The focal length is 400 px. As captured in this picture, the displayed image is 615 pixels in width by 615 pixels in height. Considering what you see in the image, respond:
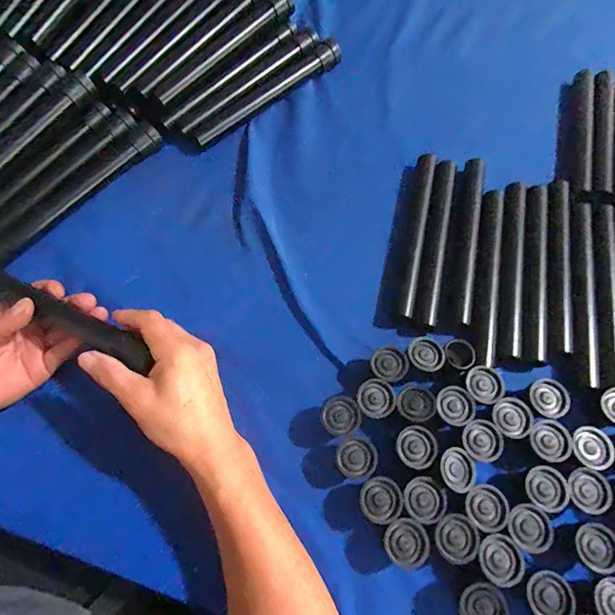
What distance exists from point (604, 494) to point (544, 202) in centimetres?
31.0

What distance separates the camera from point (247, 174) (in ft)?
1.608

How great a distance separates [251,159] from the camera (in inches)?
19.71

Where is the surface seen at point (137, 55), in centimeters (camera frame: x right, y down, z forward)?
(-21.7, -32.1, 50.6)

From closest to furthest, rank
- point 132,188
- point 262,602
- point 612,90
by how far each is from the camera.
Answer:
point 262,602, point 132,188, point 612,90

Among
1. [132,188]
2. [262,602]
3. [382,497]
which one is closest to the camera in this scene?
[262,602]

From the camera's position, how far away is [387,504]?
0.331 m

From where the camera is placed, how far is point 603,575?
314mm

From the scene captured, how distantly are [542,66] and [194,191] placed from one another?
52.7 centimetres

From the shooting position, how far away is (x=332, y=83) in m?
0.556

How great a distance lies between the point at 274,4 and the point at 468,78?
29.2cm

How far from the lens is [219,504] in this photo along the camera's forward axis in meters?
0.293

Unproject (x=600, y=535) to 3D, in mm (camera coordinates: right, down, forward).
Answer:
(238, 185, 323)

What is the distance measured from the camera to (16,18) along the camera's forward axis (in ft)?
1.622

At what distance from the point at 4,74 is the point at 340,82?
41.9 cm

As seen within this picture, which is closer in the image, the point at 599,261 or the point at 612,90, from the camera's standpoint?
the point at 599,261

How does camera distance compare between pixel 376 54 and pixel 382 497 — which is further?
pixel 376 54

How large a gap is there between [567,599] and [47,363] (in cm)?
47.4

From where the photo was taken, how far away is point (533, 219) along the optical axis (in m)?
0.451

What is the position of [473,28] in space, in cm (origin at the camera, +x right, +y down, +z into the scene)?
(25.4, -42.6, 60.7)

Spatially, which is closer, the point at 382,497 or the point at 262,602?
the point at 262,602

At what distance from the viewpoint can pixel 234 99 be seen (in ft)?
1.703

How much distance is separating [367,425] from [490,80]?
0.529 meters
